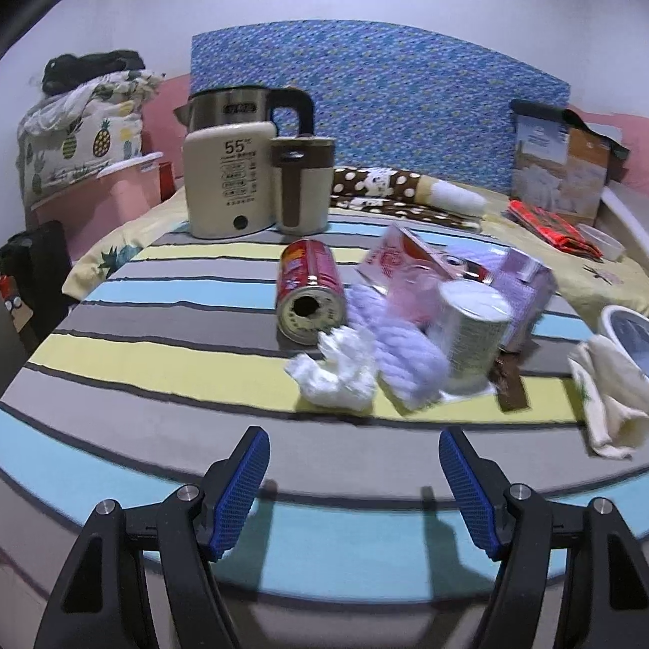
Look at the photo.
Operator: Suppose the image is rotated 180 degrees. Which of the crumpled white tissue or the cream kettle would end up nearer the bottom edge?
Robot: the cream kettle
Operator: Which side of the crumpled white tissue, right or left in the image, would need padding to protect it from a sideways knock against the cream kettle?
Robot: left
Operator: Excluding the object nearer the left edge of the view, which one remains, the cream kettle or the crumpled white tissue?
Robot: the crumpled white tissue
